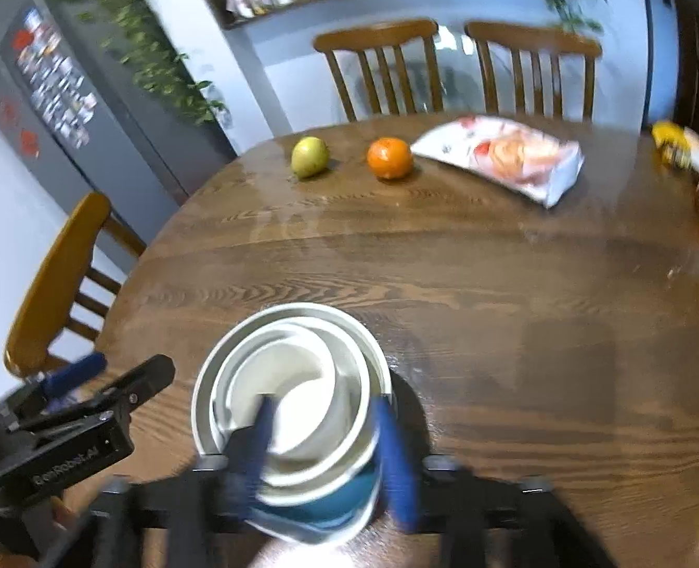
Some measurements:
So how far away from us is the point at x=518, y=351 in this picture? 24cm
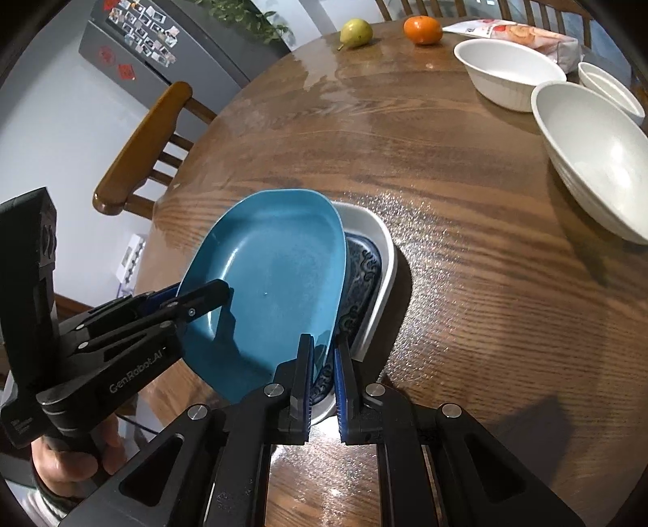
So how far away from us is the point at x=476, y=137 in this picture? 16cm
